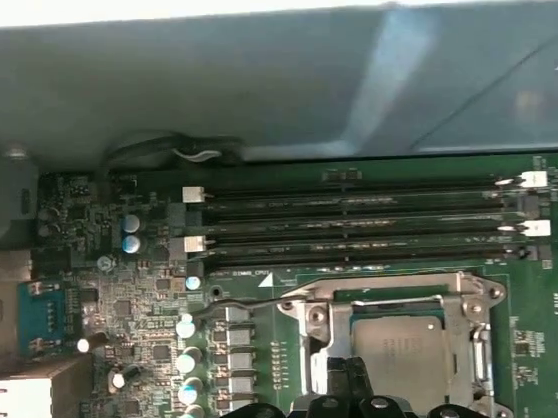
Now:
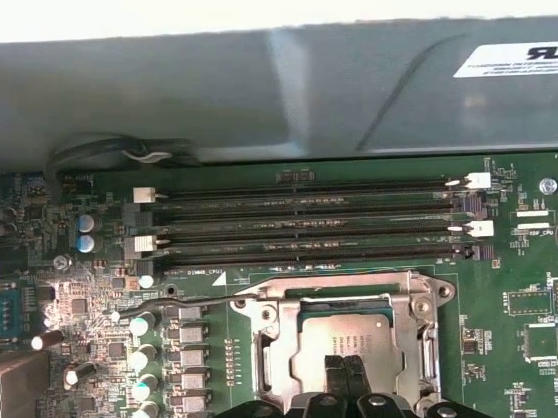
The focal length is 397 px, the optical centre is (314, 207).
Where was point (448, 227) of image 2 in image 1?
[498, 227]
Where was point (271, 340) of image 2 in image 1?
[320, 342]
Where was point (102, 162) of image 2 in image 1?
[148, 161]
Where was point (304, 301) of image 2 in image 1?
[354, 303]
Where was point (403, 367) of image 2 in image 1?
[455, 370]
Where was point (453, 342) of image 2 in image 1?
[504, 344]
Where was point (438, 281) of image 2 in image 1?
[489, 282]
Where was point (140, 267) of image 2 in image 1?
[190, 268]
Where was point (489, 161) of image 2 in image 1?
[539, 160]
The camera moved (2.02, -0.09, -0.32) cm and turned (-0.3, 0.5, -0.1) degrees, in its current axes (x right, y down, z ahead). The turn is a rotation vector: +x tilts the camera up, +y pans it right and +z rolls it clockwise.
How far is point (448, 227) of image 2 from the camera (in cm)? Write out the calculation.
Same point in image 1: (498, 227)
Lens distortion: small
With the camera's turn undone = (498, 227) rotated by (0.3, -0.5, 0.1) degrees = (494, 225)
Parallax in x = 494 - 448 = 46 px
Pixels from centre = 494 - 314 = 180 px
Depth = (focal length · move right - pixels from centre · move ahead) / parallax = (397 · 2.02 - 180 · (-0.32)) / 46 = (801.94 - (-57.6)) / 46 = 859.54 / 46 = 18.7 cm
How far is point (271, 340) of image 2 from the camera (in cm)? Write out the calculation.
Same point in image 1: (320, 342)
Lens distortion: small
With the camera's turn undone = (320, 342) rotated by (0.3, -0.5, 0.1) degrees = (316, 340)
Parallax in x = 316 - 271 = 45 px
Pixels from centre = 316 - 314 = 2 px
Depth = (focal length · move right - pixels from centre · move ahead) / parallax = (397 · 2.02 - 2 · (-0.32)) / 45 = (801.94 - (-0.64)) / 45 = 802.58 / 45 = 17.8 cm
